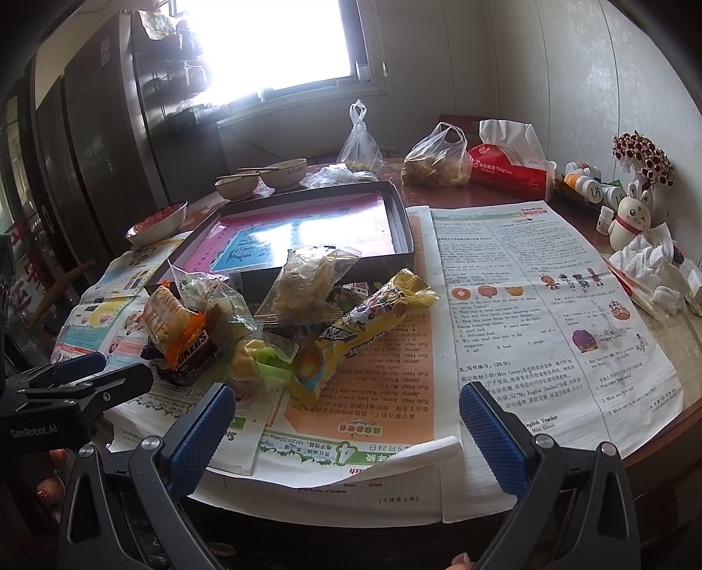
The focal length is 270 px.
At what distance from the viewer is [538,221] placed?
0.30 metres

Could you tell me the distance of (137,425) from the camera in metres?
0.15

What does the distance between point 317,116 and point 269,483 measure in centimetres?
147.3

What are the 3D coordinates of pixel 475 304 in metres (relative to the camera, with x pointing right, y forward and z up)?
(0.111, 0.217, 0.002)

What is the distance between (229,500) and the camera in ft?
0.40

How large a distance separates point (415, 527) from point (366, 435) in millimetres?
65

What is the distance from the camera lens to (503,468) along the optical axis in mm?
64

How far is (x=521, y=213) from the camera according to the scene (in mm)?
328

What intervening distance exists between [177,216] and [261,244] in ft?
0.99

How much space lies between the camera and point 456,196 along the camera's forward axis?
41.5 cm

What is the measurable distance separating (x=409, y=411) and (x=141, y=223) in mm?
705

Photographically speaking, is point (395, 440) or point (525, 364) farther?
point (525, 364)

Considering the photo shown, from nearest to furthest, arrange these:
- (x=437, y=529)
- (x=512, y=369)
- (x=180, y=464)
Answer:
(x=180, y=464), (x=437, y=529), (x=512, y=369)

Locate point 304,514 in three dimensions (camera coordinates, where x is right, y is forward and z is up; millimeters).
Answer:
(-24, 116, -117)

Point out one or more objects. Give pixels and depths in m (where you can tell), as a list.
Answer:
- table (658, 443)
- stick-shaped packet (364, 325): 0.166 m
- tissue pack (509, 169): 0.391 m

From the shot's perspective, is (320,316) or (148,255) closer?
(320,316)

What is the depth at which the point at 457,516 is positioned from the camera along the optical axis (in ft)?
0.34

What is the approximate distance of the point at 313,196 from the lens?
0.40 m
